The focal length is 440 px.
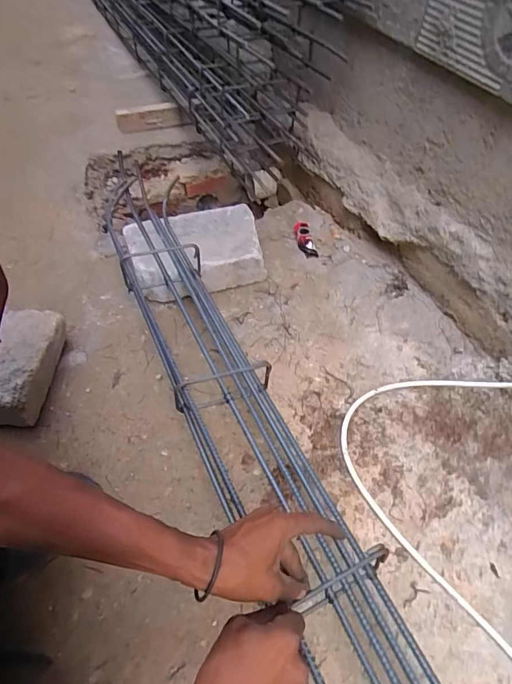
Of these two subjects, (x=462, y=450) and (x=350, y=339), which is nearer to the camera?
(x=462, y=450)

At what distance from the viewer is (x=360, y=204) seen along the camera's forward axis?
1.023m

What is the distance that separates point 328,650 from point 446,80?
2.991 ft

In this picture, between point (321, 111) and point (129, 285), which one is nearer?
point (129, 285)

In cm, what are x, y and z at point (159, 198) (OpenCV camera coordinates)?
(-32.4, -48.2, 147.3)

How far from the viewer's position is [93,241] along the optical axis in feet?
3.559

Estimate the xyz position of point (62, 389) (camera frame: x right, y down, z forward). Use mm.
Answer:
(-342, 84, 781)

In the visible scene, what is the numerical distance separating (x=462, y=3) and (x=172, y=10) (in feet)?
4.029

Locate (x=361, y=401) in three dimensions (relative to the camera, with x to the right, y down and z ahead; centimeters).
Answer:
(18.8, 10.6, 77.6)

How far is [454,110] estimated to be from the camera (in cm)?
77.6

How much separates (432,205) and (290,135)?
48.4 centimetres

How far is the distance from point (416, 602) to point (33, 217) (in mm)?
1228

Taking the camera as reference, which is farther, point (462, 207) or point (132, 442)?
point (462, 207)

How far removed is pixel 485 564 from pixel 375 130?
87.8 centimetres

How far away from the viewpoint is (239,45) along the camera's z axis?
3.641ft

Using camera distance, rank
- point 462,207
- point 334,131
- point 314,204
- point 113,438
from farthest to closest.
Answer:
point 314,204
point 334,131
point 462,207
point 113,438

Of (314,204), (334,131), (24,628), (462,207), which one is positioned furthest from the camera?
(314,204)

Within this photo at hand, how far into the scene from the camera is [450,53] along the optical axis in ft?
2.422

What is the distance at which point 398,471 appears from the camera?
27.38 inches

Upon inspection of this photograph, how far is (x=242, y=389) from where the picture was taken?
2.239 feet

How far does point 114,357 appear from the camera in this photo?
83.7 cm

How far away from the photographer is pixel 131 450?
2.320 ft

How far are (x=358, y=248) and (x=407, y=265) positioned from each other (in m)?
0.137
